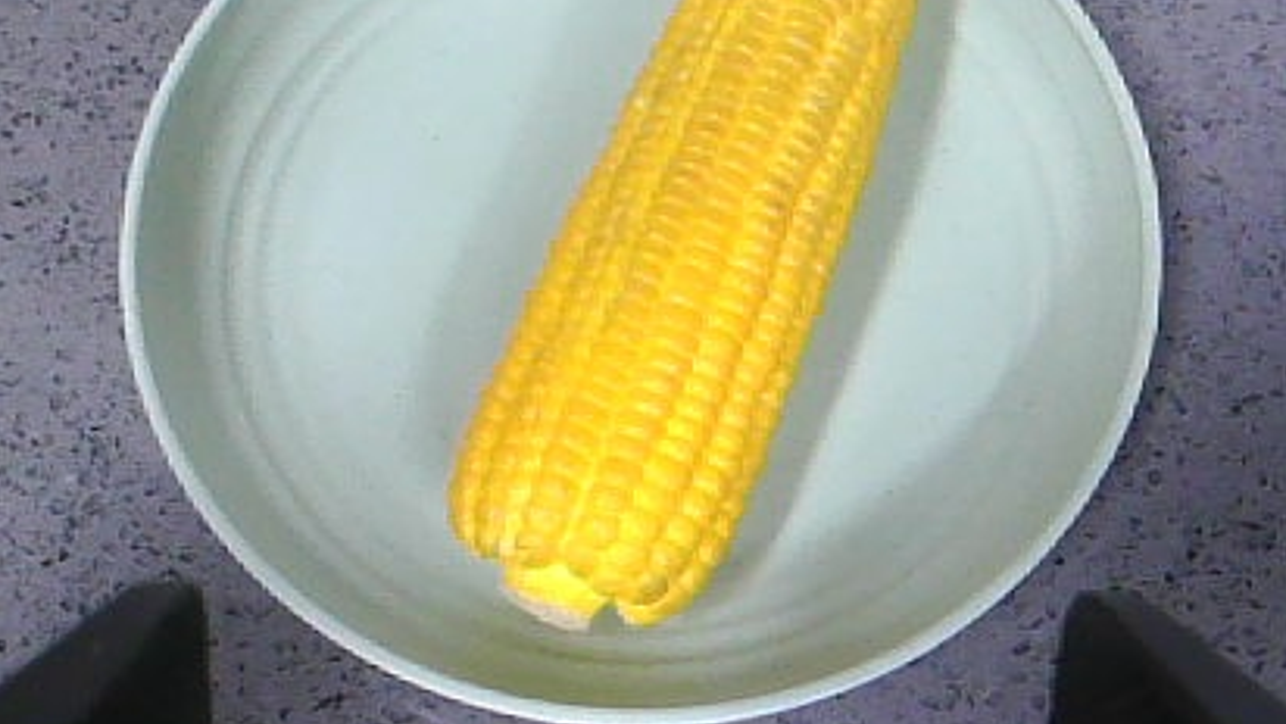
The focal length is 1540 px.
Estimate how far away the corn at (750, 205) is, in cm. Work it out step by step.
Real span ≈ 4.5 cm
Edges: (607, 146), (841, 242)
Span in pixels = √((841 − 607)² + (242 − 146)²) = 253 px
Depth = focal length × real span ÷ span in pixels = 1540 × 4.5 ÷ 253 = 27.4 cm
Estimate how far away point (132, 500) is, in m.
0.300
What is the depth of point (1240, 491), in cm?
30.1
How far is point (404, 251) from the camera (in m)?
0.313
